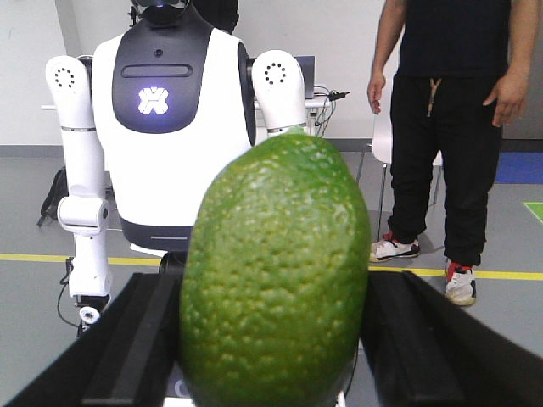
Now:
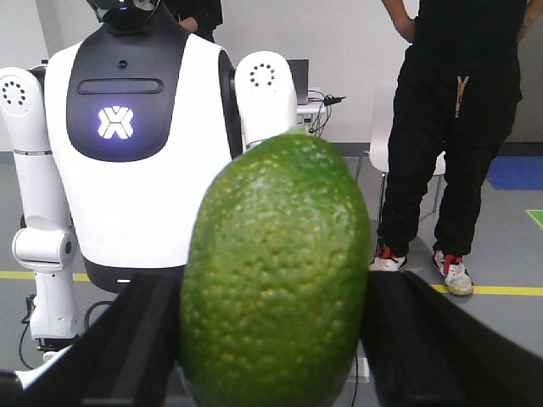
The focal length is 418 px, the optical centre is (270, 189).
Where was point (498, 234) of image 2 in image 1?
[495, 224]
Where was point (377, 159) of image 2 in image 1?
[379, 152]
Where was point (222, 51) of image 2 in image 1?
[240, 43]
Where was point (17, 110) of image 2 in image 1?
[67, 92]
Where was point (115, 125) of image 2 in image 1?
[153, 102]
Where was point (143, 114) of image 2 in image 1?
[176, 94]
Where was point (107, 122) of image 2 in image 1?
[146, 100]
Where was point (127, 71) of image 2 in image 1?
[163, 58]
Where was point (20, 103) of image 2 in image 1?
[70, 86]
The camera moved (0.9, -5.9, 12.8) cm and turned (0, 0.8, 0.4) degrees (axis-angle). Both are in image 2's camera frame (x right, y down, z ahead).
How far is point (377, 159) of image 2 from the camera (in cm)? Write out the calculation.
Same point in image 1: (379, 152)
Lens distortion: small
Corrected for the turn = (379, 152) rotated by (0, -0.8, -0.4) degrees = (373, 151)
Shift in y = 151 − 159 = -8 px, too small to triangulate
Estimated depth ≈ 231.5 cm
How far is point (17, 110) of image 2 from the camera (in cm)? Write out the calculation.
Same point in image 1: (67, 92)
Lens distortion: small
Corrected for the turn = (67, 92) rotated by (0, -0.8, -0.4) degrees = (59, 93)
Shift in x = 59 − 17 = 42 px
Pixels from centre = 59 − 270 = -211 px
Depth = (focal length × move right − pixels from centre × move ahead) ÷ shift = (418 × 0.9 − (-211) × 12.8) ÷ 42 = (376.2 − (-2700.8)) ÷ 42 = 3077 ÷ 42 = 73.3 cm
